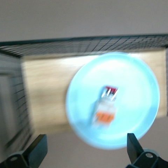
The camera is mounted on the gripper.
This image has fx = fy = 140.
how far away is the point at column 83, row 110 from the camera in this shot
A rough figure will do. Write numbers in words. eleven inches
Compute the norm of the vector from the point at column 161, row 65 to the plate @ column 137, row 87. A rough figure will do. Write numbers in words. four inches
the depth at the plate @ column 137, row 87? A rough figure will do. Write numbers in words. eleven inches
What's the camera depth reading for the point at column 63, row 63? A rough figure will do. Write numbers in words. twelve inches
